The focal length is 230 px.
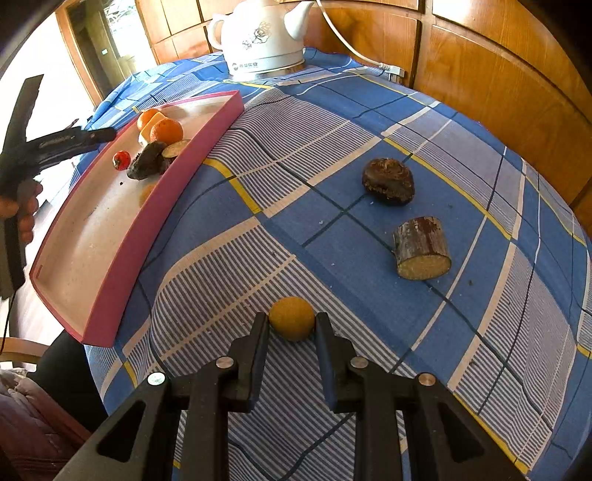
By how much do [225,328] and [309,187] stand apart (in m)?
0.121

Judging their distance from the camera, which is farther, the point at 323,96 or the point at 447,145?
the point at 323,96

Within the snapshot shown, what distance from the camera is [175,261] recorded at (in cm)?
12.9

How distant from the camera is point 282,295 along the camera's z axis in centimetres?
13.5

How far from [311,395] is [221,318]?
6.8 centimetres

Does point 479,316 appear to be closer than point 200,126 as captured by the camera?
Yes

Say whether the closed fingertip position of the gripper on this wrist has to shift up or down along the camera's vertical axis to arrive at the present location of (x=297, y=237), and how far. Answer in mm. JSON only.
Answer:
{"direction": "up", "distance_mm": 51}

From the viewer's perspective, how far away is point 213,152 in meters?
0.189

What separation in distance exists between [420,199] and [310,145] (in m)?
0.113

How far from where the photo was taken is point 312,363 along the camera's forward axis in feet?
0.380

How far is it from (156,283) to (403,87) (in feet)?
1.456

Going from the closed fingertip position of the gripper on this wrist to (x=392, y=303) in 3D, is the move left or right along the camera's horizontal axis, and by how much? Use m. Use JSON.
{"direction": "right", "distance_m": 0.062}

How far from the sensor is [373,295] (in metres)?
0.132

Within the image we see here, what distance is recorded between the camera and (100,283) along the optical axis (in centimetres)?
14.5

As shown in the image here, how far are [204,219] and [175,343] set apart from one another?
3.24 inches

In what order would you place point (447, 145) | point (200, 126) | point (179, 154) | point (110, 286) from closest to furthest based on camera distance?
point (110, 286)
point (179, 154)
point (447, 145)
point (200, 126)

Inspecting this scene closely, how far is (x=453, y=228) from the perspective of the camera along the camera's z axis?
149 mm

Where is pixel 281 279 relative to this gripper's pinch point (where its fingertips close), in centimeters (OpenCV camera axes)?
(-0.7, -2.4, 1.1)

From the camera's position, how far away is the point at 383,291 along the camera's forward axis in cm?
13.2

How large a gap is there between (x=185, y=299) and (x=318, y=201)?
11.5 centimetres

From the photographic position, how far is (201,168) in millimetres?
182

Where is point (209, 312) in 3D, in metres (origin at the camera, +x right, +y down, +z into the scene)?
(-0.048, 0.032, 0.125)

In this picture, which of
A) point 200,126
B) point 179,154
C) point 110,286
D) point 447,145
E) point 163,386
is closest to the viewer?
point 163,386

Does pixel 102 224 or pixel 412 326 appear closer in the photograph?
pixel 412 326

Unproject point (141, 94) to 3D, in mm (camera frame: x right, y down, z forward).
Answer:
(-469, -515, 451)

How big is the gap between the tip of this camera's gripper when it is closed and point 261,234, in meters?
0.063

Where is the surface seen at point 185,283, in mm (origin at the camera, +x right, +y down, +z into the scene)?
(-63, 15, 124)
